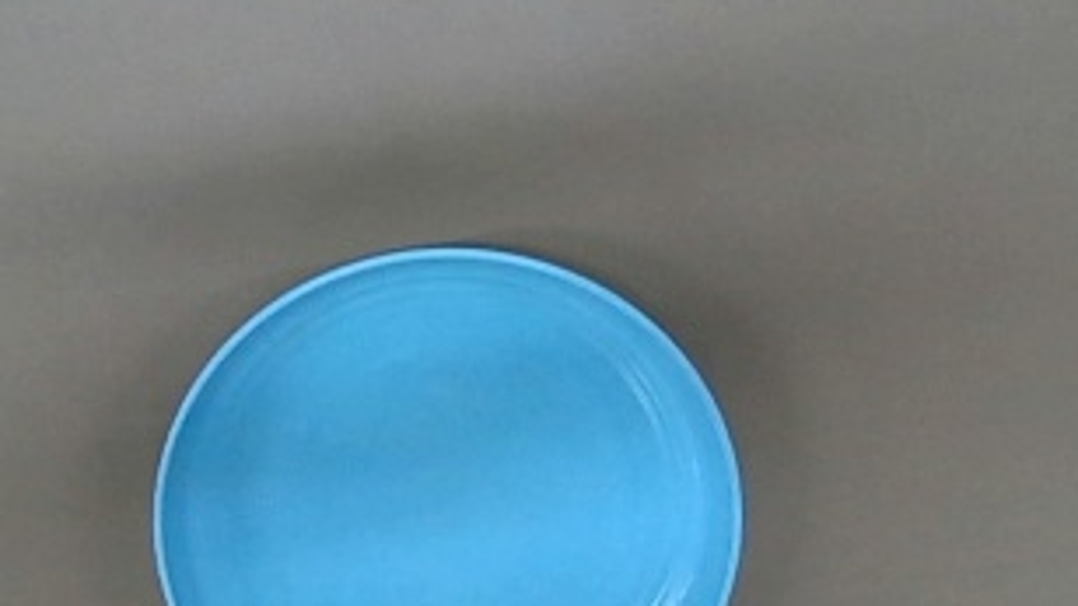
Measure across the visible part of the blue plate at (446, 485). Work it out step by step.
Actual size ≈ 19.7 cm
Edge pixels: (155, 518), (740, 518)
Apparent size = 740 − 155 = 585 px
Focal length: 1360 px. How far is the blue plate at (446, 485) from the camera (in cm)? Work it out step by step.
Depth = focal length × actual size / apparent size = 1360 × 19.7 / 585 = 45.8 cm
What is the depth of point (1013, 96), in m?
0.446
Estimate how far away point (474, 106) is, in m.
0.444
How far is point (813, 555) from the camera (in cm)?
48.7
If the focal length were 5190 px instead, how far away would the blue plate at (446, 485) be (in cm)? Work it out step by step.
Depth = focal length × actual size / apparent size = 5190 × 19.7 / 585 = 174.8 cm
